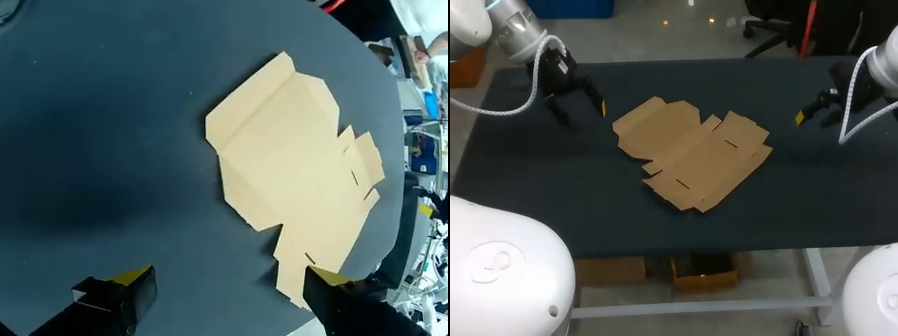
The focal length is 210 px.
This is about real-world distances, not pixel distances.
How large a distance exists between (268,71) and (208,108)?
109mm

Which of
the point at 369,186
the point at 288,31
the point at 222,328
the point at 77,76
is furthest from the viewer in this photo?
the point at 369,186

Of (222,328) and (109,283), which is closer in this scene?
(109,283)

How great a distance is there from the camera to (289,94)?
0.286 meters

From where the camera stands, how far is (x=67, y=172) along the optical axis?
0.163 metres

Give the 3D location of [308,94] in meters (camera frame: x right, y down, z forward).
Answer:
(0.135, -0.125, 0.306)

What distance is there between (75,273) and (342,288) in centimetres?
23.9

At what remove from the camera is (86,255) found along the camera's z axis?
16.9 cm

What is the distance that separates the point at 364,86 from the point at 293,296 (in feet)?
1.650

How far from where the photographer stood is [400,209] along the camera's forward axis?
591 mm

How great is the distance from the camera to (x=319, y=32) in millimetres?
330

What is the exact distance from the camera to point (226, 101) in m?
0.235

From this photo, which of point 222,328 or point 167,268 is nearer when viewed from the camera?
point 167,268

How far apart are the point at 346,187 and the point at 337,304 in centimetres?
35.7

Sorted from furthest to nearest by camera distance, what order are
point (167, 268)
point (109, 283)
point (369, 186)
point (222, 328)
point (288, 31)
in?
point (369, 186)
point (288, 31)
point (222, 328)
point (167, 268)
point (109, 283)

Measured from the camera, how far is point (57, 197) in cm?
15.7

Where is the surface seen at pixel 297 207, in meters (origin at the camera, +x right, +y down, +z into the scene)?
(0.112, 0.058, 0.297)

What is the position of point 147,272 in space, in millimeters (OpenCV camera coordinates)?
(-40, 52, 92)

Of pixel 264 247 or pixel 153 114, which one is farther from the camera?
pixel 264 247

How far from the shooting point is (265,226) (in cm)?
26.5

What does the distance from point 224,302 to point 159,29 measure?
361 millimetres

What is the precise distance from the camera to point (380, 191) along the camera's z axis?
1.492 feet

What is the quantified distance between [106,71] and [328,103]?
341 millimetres
